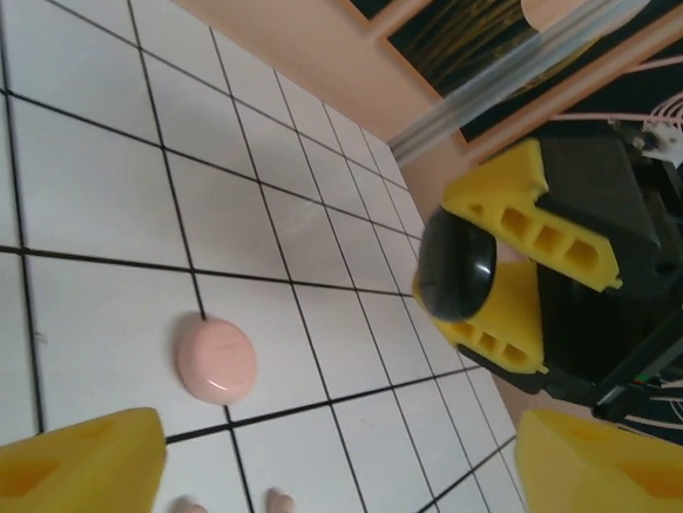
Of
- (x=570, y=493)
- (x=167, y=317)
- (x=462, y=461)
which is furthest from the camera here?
(x=462, y=461)

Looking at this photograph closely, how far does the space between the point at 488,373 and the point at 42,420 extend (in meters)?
0.58

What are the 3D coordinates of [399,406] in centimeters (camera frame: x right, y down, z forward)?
(5.3, 13.7, 42.2)

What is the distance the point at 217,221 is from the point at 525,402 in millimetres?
569

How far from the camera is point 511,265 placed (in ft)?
0.75

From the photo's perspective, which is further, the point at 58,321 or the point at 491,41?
the point at 491,41

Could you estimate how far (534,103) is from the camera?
75.7 cm

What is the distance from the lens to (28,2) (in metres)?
0.30

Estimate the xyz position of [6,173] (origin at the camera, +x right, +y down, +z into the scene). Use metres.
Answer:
(-0.169, -0.042, 0.229)

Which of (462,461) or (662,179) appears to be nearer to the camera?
(662,179)

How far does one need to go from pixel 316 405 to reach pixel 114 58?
11.59 inches

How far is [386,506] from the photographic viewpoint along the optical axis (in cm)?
34.0

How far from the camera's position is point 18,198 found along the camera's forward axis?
0.747ft

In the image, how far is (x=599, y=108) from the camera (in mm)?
703

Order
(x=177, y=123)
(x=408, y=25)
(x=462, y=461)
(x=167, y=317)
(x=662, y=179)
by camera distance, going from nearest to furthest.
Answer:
(x=662, y=179) → (x=167, y=317) → (x=177, y=123) → (x=462, y=461) → (x=408, y=25)

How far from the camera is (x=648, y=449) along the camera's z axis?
74mm

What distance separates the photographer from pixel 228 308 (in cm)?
30.9

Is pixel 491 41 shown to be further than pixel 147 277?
Yes

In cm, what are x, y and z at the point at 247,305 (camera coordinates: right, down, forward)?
(-6.6, 3.5, 32.4)

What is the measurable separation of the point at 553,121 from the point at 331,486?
2.172ft

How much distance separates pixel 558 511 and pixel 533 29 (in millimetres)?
795

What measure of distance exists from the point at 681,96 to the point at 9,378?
809 mm

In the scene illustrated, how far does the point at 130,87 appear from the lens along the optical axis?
1.109 feet
